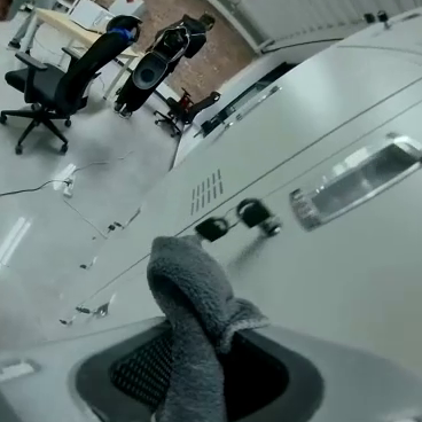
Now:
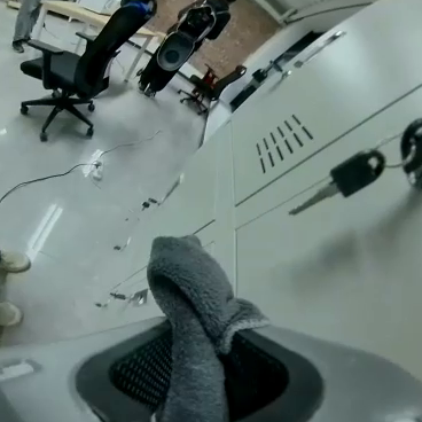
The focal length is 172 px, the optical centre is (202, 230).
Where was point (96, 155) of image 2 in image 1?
[68, 172]
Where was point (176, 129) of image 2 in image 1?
[148, 150]
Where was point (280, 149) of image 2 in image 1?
[204, 198]
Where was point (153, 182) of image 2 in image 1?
[121, 203]
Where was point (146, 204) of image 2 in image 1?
[111, 227]
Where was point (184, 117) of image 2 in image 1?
[157, 139]
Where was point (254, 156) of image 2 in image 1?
[190, 199]
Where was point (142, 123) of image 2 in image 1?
[116, 142]
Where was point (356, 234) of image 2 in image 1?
[223, 264]
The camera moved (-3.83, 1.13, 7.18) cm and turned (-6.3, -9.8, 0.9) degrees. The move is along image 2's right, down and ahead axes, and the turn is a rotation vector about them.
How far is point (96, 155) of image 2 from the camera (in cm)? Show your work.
Same point in image 1: (68, 172)
Lens distortion: too large to triangulate
Depth by eye ≈ 117.8 cm
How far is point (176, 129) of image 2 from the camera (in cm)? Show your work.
Same point in image 1: (148, 150)
Lens distortion: too large to triangulate
Depth by eye ≈ 208.7 cm
